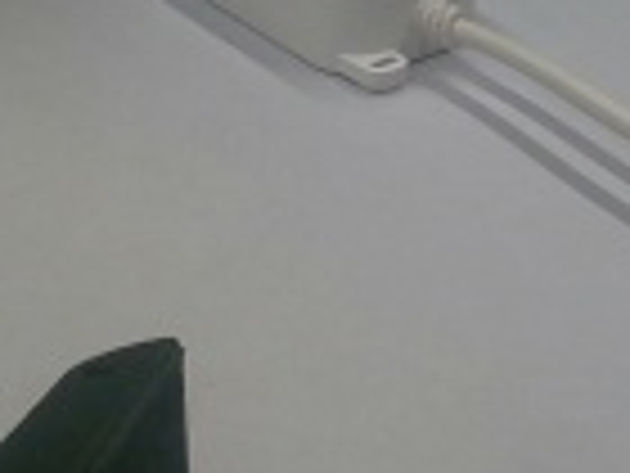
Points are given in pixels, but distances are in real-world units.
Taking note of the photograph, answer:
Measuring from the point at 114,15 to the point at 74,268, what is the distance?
14.1cm

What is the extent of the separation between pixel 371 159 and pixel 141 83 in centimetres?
8.1

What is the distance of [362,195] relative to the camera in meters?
0.272

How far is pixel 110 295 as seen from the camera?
0.768ft

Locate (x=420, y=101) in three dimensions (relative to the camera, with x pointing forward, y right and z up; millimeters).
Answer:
(316, 34, 42)

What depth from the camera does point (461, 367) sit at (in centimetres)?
21.9

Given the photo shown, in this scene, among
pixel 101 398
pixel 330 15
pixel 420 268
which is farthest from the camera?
pixel 330 15

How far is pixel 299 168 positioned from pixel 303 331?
0.069 m

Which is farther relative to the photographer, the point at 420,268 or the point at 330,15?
the point at 330,15

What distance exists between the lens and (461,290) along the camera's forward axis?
240 mm

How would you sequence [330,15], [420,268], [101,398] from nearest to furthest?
[101,398] < [420,268] < [330,15]

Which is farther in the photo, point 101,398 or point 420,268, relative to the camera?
point 420,268

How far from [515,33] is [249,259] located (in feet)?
0.538

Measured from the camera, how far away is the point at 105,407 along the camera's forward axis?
0.084 m

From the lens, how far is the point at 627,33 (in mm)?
365

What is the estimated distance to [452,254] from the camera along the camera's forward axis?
25.3 cm

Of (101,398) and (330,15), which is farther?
(330,15)

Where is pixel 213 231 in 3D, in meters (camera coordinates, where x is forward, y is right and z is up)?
(0.255, -0.025, 0.001)

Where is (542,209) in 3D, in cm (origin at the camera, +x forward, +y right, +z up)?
(27.1, 6.4, 0.7)

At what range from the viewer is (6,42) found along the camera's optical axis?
1.096ft

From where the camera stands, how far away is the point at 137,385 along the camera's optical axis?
0.288ft

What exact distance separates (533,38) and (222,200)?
0.151 metres

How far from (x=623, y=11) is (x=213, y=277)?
0.735 ft
